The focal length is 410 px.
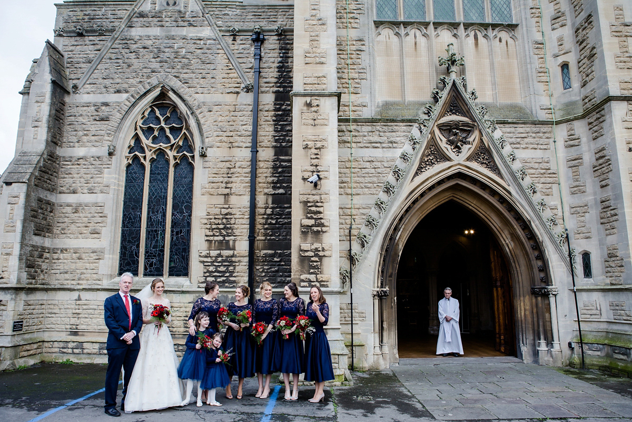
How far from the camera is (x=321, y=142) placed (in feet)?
26.0

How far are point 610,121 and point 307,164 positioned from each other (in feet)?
21.1

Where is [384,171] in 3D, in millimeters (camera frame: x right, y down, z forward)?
(1560, -890, 9297)

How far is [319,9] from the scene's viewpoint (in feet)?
28.5

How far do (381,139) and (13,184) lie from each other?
7986mm

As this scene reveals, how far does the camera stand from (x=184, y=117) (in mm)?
9805

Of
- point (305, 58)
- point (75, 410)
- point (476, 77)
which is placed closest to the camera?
point (75, 410)

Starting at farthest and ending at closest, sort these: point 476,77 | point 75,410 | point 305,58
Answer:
point 476,77 > point 305,58 > point 75,410

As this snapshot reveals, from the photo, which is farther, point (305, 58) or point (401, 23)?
point (401, 23)

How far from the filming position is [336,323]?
7.29 metres

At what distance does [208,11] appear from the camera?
404 inches

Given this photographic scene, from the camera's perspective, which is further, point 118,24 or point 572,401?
point 118,24

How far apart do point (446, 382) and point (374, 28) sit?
8.12m

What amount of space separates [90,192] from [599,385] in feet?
35.9

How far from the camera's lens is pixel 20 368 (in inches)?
320

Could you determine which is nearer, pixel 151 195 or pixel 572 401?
pixel 572 401

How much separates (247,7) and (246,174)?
4390 mm

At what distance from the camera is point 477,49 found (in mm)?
10227

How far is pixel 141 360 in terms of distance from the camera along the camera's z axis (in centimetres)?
534

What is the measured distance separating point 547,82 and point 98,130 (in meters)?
10.8

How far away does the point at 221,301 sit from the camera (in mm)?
8852

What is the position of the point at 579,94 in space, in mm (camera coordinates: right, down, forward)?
(6108, -2691, 9492)

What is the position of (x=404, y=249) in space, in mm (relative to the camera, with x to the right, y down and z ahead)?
(3393, 1489, 15758)
